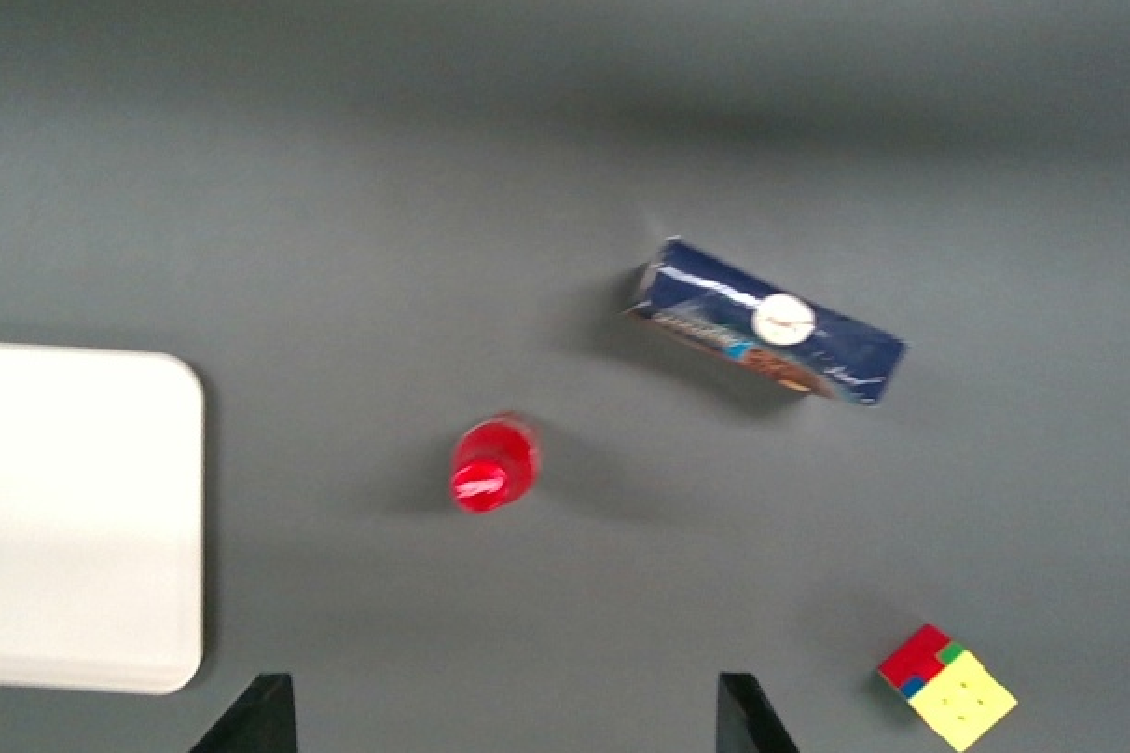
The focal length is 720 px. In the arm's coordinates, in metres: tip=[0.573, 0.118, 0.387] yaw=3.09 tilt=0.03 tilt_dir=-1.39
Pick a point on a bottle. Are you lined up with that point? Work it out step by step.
Bottle: at (495, 457)
Spot straight below the gripper: (534, 479)
Error right in the image ≈ -0.020 m
Error up in the image ≈ 0.021 m
Image right, in the arm's axes = (cos(yaw), sin(yaw)) = (cos(3.09), sin(3.09)) = (-0.999, 0.052)
Image up, in the arm's axes = (-sin(yaw), cos(yaw)) = (-0.052, -0.999)
Move = error right * image right + error up * image up = -0.020 * (-0.999, 0.052) + 0.021 * (-0.052, -0.999) = (0.019, -0.022) m
Target = tip + move = (0.573, 0.118) + (0.019, -0.022) = (0.592, 0.096) m
Distance to move = sqrt(0.019^2 + (-0.022)^2) = 0.029 m
Lined up (within 0.02 m)? 0.029 >= 0.02, so no
